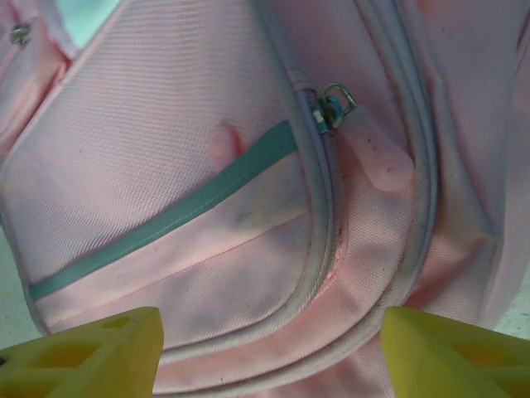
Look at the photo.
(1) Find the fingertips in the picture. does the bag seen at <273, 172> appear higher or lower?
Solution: The bag seen at <273, 172> is higher in the picture.
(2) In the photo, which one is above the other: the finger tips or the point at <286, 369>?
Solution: In the photo, the finger tips are above the point at <286, 369>.
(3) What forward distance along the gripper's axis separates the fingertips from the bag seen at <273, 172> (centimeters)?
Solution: 2.8 cm along the approach axis.
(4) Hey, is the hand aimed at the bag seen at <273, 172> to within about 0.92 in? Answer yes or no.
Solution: no
